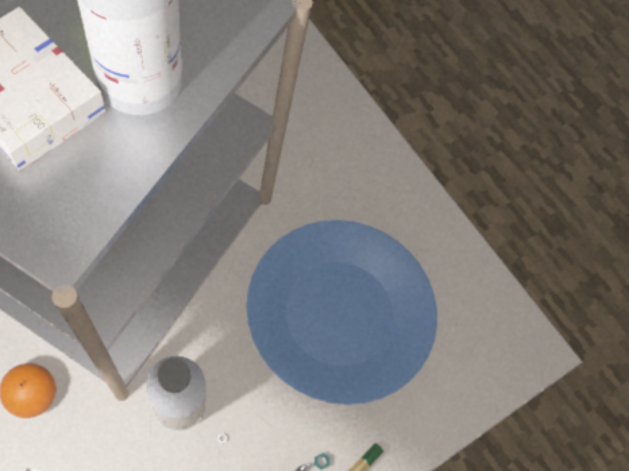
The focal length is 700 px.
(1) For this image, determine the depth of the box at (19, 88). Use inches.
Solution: It's about 18.7 in away.
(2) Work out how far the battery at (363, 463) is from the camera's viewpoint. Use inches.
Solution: Roughly 30.3 in from the viewpoint.
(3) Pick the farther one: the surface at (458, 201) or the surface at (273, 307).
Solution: The surface at (458, 201) sits farther back.
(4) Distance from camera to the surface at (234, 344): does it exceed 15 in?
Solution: Yes
